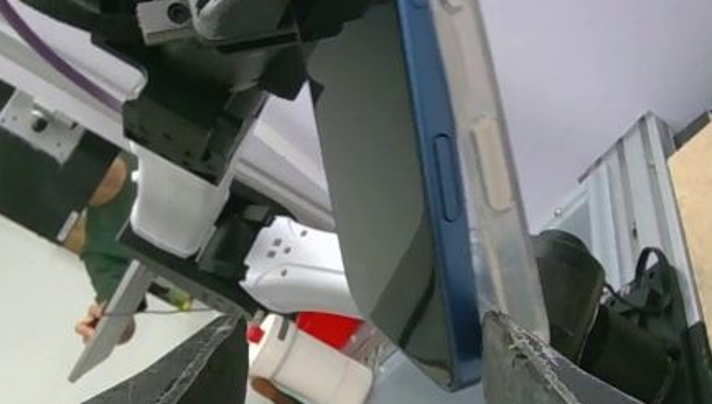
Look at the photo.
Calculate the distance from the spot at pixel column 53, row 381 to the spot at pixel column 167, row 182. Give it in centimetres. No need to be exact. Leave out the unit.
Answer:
249
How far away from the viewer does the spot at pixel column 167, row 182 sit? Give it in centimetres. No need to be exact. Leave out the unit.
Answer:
45
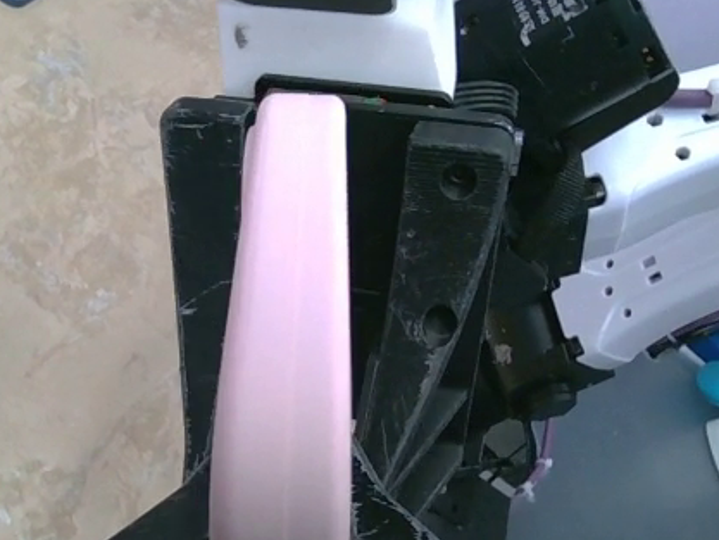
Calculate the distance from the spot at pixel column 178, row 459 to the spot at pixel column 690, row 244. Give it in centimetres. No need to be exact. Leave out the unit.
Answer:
33
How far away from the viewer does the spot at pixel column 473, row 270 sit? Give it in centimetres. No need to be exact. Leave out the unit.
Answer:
17
